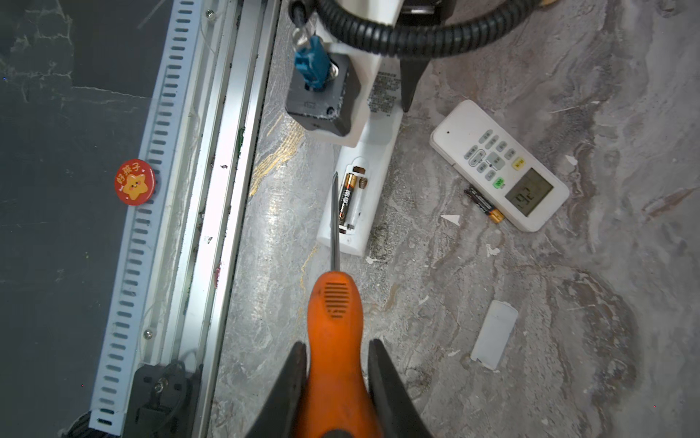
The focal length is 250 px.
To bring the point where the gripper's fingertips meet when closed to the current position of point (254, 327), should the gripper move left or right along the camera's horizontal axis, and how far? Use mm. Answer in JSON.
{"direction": "left", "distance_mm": 83}

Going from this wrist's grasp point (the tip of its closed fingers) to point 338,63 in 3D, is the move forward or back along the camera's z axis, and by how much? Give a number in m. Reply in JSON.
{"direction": "forward", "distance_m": 0.023}

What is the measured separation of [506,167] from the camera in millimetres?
238

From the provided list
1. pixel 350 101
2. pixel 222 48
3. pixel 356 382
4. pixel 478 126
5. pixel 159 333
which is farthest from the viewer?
pixel 222 48

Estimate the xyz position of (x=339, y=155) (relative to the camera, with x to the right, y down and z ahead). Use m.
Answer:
(0.005, -0.061, 0.267)

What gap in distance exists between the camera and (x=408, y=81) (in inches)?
7.50

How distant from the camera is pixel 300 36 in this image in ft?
0.33

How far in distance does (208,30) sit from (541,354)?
0.49 meters

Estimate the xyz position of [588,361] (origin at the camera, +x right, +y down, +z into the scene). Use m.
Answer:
(0.243, 0.129, 0.232)

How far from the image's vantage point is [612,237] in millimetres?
240

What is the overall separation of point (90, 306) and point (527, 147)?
50.3 cm

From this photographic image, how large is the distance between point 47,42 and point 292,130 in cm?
33.6

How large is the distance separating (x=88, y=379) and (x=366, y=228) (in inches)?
13.46

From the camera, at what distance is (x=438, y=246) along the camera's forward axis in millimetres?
252

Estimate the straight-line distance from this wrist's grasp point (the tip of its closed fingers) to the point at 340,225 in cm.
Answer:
15.0

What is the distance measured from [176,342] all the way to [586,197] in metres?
0.45

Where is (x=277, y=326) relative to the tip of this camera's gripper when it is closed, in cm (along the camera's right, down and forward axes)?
(-5.9, 6.0, 16.4)

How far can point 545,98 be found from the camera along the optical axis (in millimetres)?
256

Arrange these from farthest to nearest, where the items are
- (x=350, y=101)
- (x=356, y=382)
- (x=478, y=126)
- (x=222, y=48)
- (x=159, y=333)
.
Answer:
(x=222, y=48) → (x=159, y=333) → (x=478, y=126) → (x=350, y=101) → (x=356, y=382)

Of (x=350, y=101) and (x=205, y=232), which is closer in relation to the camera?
(x=350, y=101)

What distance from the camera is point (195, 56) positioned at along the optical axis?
290mm

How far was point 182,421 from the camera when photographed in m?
0.26

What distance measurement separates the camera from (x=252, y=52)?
288mm

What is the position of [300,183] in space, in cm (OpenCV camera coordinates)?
(-3.7, -3.3, 26.9)

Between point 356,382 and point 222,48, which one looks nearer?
point 356,382

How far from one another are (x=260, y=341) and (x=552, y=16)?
451 mm

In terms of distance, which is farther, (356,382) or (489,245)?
(489,245)
